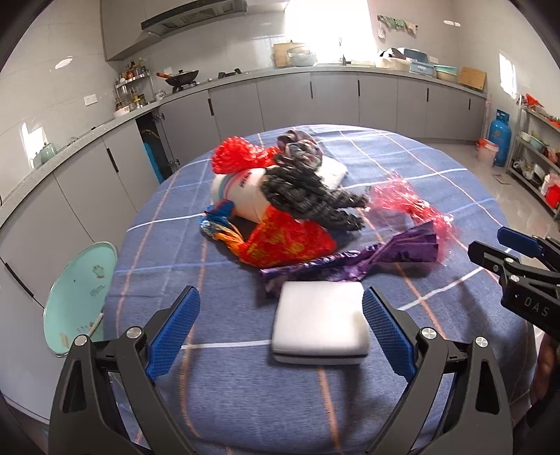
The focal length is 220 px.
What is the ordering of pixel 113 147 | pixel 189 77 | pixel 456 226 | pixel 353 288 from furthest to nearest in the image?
1. pixel 189 77
2. pixel 113 147
3. pixel 456 226
4. pixel 353 288

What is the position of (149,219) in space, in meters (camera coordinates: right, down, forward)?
(-0.192, -0.015, 0.276)

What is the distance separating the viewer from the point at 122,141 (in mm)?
917

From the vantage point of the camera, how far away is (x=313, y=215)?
0.539 feet

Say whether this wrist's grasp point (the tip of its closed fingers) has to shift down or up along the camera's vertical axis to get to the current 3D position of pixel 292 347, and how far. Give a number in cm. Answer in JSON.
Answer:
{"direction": "down", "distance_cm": 3.1}

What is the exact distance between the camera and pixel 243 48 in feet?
5.08

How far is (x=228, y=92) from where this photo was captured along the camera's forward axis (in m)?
1.41

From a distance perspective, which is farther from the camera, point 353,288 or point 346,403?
point 353,288

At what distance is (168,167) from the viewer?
5.602ft

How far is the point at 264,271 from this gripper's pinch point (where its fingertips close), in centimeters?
2.8

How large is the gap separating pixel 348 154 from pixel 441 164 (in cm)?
18.1

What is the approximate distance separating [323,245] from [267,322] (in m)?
0.08

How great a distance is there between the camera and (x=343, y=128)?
46.8 cm

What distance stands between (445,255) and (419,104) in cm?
227.0

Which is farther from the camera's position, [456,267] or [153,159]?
[153,159]

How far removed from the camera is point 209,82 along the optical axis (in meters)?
1.36

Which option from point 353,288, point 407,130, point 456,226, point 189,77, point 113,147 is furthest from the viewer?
point 407,130

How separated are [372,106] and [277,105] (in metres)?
0.86

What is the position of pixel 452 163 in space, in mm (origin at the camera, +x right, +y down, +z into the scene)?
(323, -124, 295)

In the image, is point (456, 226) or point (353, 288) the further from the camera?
point (456, 226)

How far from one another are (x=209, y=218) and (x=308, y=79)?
1.69 meters

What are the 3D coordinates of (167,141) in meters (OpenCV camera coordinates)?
(-0.974, -0.761, 1.565)

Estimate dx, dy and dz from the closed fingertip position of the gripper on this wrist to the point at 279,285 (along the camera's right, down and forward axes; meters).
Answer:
(0.000, 0.007, 0.030)

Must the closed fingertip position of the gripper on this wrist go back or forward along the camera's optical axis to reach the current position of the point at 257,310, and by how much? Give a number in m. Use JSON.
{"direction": "forward", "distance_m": 0.029}

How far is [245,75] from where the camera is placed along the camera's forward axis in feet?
4.36

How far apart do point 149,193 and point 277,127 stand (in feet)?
3.70

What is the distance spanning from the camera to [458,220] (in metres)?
0.20
